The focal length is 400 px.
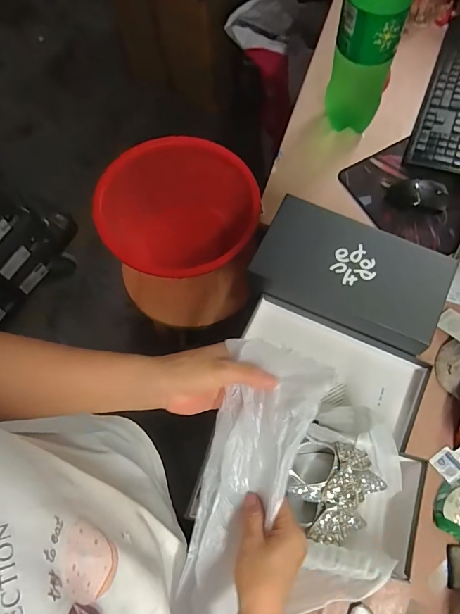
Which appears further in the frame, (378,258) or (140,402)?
(378,258)

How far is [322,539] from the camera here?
468 mm

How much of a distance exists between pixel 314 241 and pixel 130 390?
1.289ft

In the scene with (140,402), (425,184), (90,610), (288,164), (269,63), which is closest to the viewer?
(90,610)

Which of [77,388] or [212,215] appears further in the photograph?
[212,215]

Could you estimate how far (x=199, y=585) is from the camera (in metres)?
0.39

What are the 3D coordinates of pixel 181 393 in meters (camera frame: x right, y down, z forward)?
(-0.044, 0.088, 0.385)

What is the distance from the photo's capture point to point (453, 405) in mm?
599

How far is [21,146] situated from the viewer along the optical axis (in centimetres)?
194.4

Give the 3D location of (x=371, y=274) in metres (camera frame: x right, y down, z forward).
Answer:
(0.223, -0.043, 0.616)

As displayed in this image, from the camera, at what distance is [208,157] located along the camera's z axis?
2.832 ft

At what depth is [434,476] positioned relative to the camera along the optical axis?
0.54 metres

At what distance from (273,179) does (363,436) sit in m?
0.55

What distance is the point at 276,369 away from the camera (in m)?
0.39

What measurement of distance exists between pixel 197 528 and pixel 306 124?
801 millimetres

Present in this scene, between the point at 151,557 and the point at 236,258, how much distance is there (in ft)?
1.78

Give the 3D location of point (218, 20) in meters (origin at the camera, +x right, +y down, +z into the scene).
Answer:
(-0.016, -0.955, 1.595)

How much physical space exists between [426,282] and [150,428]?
0.46 meters

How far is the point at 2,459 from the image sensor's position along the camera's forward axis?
0.26m

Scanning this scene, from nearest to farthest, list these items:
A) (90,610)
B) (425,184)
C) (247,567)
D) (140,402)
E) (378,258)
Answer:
1. (90,610)
2. (247,567)
3. (140,402)
4. (378,258)
5. (425,184)

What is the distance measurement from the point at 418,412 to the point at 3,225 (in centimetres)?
112.5

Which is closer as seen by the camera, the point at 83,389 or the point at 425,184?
the point at 83,389

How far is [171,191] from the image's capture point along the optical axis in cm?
90.0
